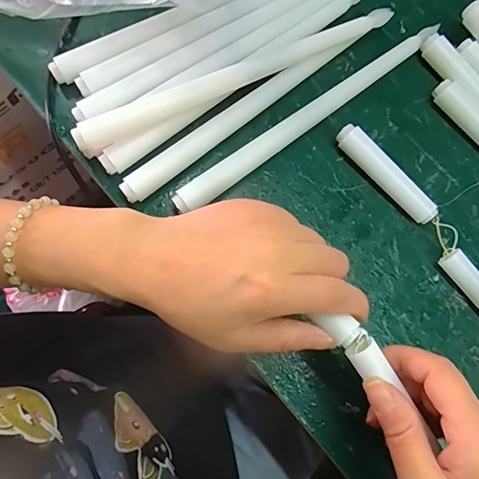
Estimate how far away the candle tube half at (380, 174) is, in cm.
29.6
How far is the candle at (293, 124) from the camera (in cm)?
30.5
